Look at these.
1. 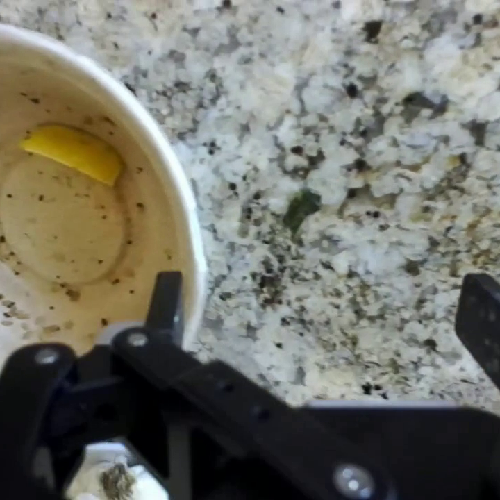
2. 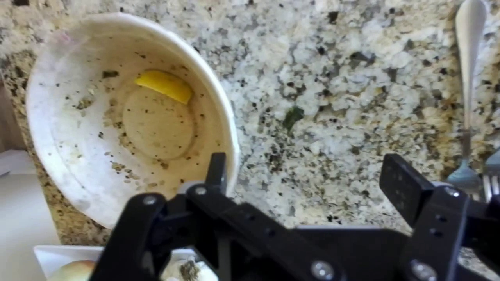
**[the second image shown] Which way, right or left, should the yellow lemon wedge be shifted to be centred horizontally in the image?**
Right

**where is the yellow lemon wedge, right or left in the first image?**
Left

